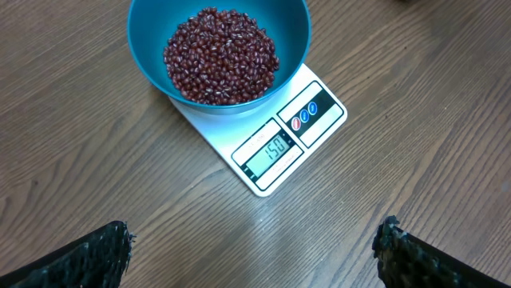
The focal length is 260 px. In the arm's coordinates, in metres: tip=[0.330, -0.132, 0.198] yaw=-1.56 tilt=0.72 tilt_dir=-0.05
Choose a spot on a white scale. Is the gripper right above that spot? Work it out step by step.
White scale: at (265, 139)
Spot straight below the gripper: (245, 222)
Offset right in the image ≈ 0.020 m
Offset up in the image ≈ 0.091 m
Image right, in the arm's axes = (cos(yaw), sin(yaw)) = (cos(-1.56), sin(-1.56)) = (0.011, -1.000)
Image up, in the arm's axes = (-sin(yaw), cos(yaw)) = (1.000, 0.011)
Move = offset right × image right + offset up × image up = 0.020 × (0.011, -1.000) + 0.091 × (1.000, 0.011) = (0.091, -0.019) m
Goal = tip + move = (0.330, -0.132) + (0.091, -0.019) = (0.421, -0.151) m
Distance to move = √(0.091² + (-0.019)²) = 0.093 m
Lined up (within 0.02 m)? 0.093 ≥ 0.02, so no
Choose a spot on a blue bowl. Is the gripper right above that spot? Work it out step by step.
Blue bowl: at (156, 15)
Spot straight below the gripper: (245, 222)
Offset right in the image ≈ -0.097 m
Offset up in the image ≈ 0.204 m
Image right, in the arm's axes = (cos(yaw), sin(yaw)) = (cos(-1.56), sin(-1.56)) = (0.011, -1.000)
Image up, in the arm's axes = (-sin(yaw), cos(yaw)) = (1.000, 0.011)
Move = offset right × image right + offset up × image up = -0.097 × (0.011, -1.000) + 0.204 × (1.000, 0.011) = (0.203, 0.099) m
Goal = tip + move = (0.330, -0.132) + (0.203, 0.099) = (0.533, -0.033) m
Distance to move = √(0.203² + 0.099²) = 0.226 m
Lined up (within 0.02 m)? 0.226 ≥ 0.02, so no
